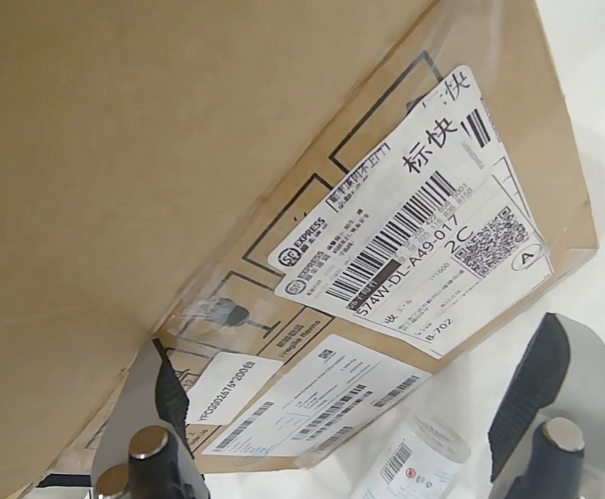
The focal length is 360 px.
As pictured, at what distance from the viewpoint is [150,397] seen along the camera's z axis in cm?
9.5

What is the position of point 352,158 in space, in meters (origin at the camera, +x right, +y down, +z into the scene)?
(0.012, -0.023, 0.098)

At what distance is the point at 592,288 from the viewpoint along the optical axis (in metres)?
0.16

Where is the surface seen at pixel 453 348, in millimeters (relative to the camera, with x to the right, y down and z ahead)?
(79, 54, 181)

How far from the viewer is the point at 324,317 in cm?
13.8

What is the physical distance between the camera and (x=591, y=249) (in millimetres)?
159

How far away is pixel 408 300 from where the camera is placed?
14.2 centimetres

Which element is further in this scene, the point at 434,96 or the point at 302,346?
the point at 302,346

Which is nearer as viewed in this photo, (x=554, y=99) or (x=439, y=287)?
(x=554, y=99)

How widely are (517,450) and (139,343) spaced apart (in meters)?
0.11

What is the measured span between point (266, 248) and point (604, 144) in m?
0.20

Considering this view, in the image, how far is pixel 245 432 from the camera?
18.0 cm

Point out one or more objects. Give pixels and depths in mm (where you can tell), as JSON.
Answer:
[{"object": "small white bottle", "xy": [402, 491], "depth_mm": 172}, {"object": "cardboard box", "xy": [118, 130]}]

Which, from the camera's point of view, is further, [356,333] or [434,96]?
[356,333]

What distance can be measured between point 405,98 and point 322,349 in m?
0.10

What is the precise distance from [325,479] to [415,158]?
223 millimetres

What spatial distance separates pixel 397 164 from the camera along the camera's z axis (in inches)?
4.04

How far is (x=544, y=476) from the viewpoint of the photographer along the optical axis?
0.179ft
